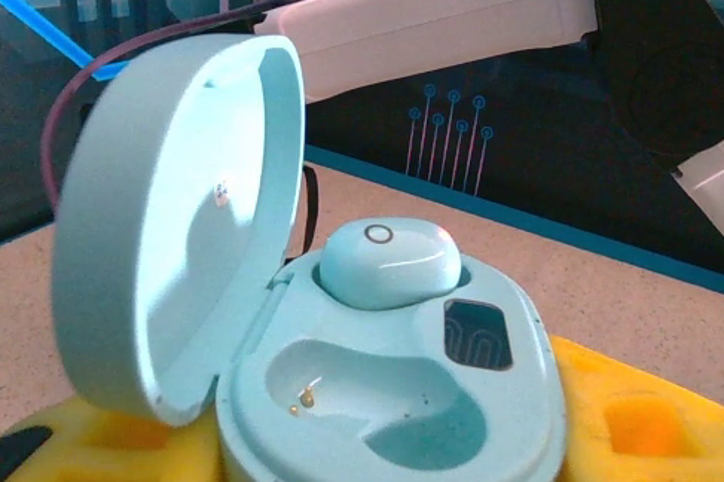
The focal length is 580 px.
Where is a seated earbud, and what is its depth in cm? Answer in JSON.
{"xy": [379, 264], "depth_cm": 8.0}
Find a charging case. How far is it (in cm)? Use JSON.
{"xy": [419, 409], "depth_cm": 6.3}
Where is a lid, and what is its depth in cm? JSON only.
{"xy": [182, 191], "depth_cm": 6.6}
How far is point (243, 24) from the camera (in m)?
0.324
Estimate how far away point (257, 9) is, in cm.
33.8
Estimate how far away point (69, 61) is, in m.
0.640
